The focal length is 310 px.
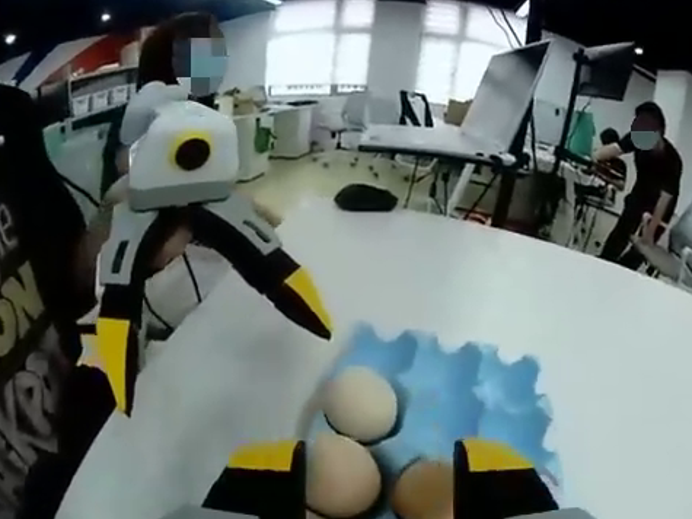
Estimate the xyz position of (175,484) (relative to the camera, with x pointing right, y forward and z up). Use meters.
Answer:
(-0.113, 0.132, -0.134)

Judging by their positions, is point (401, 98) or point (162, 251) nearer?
point (162, 251)

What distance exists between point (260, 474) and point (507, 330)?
0.267 m

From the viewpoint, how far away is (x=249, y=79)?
384.7cm

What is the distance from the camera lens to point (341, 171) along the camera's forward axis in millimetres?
3291

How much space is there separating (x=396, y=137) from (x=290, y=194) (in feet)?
7.157

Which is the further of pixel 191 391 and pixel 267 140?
pixel 267 140

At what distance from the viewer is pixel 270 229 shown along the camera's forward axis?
217 mm

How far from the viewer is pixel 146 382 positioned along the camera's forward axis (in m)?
0.201

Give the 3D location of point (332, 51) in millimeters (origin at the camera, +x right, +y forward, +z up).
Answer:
(-254, 3464, 2815)

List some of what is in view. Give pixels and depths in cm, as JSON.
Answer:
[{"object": "tray", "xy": [498, 394], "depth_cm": 16.5}]

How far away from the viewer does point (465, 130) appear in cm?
67.4

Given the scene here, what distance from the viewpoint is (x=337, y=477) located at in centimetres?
10.5

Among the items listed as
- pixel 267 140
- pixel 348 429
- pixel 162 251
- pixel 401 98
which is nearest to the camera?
pixel 348 429

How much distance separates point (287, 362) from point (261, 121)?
3.190 m

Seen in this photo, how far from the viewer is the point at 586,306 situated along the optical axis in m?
0.300

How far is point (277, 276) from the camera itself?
0.645 feet

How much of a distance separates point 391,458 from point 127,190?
21.9 centimetres
